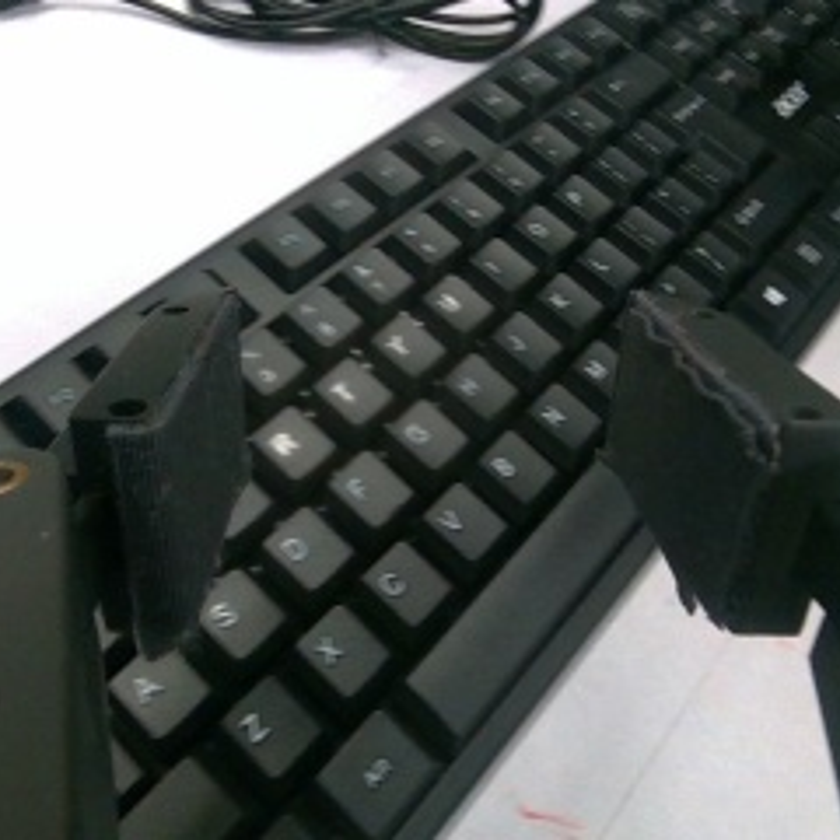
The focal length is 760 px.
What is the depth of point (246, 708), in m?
0.138
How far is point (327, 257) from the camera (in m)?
0.192
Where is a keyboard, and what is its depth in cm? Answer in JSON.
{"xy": [684, 152], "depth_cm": 23.5}
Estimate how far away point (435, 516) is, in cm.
16.2
